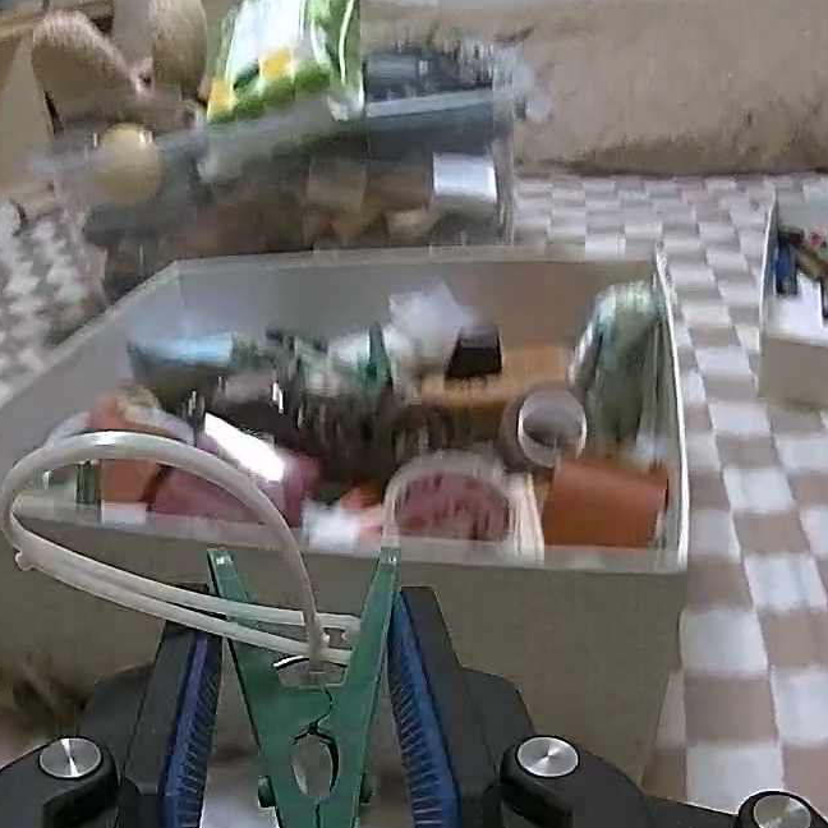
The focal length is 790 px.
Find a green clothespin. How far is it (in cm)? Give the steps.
Pixel: (309, 725)
Opposite edges: (242, 692), (373, 711)
Span in pixels = √((373 − 242)² + (711 − 692)²) = 132 px
Actual span ≈ 2.0 cm
Distance from the camera = focal length × actual span ÷ span in pixels = 790 × 2.0 ÷ 132 = 12.0 cm
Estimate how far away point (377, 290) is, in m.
0.463
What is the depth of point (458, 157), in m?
0.531
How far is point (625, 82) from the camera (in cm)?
88.6
